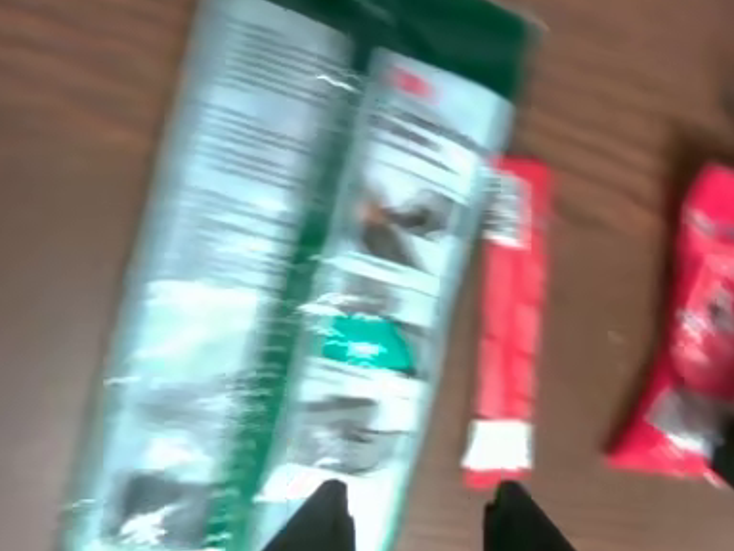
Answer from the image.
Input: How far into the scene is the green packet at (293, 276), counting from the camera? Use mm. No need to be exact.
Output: Depth: 262mm.
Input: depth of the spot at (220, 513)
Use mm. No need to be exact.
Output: The spot at (220, 513) sits about 262mm away.
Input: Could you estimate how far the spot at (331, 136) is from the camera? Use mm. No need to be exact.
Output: 259mm or so.
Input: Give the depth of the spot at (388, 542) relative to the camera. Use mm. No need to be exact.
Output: Estimated at 293mm.
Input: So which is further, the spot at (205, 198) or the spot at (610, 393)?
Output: That's the spot at (610, 393).
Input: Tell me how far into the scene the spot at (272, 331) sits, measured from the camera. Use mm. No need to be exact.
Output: Depth: 263mm.
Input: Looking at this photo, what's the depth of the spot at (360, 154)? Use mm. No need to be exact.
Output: Depth: 260mm.
